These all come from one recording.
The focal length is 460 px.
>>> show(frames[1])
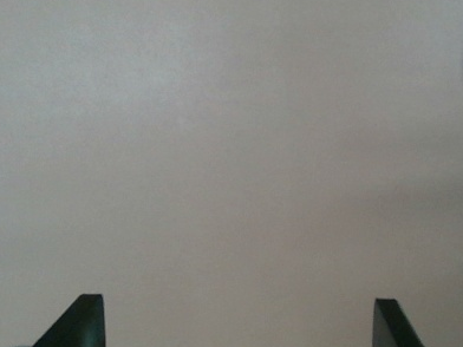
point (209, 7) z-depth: 60.7cm.
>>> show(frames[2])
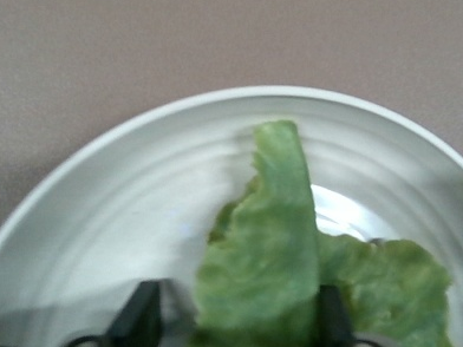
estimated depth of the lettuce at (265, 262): 14.1cm.
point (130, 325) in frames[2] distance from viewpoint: 13.5cm.
